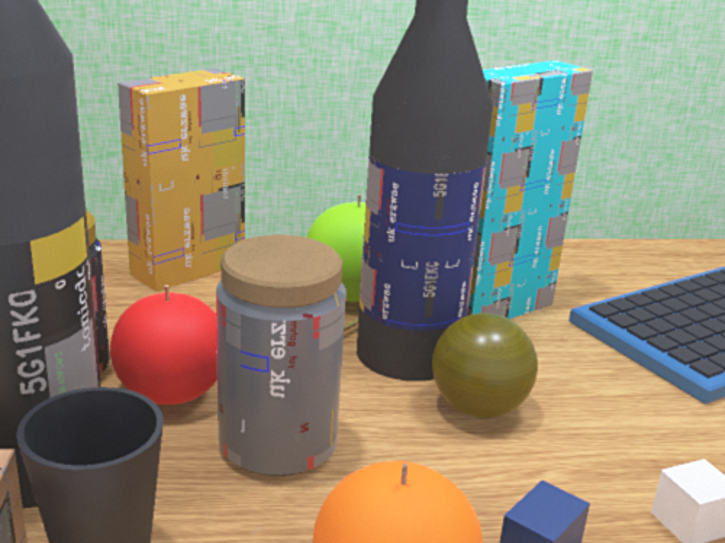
Straight-line distance, the point at (284, 119) to the box at pixel (183, 173): 14.2 inches.
Looking at the ball at pixel (485, 365) and the cup at pixel (100, 497), the one further back is the ball.
The box at pixel (183, 173) is at a depth of 27.4 inches.
Seen from the camera, of the point at (260, 319) and the point at (698, 173) the further one is the point at (698, 173).
Depth comparison of the point at (209, 278) and the block at pixel (696, 503): the farther is the point at (209, 278).
The camera depth at the point at (60, 446) is 17.4 inches.
The point at (284, 119) lies at roughly 41.0 inches from the camera.
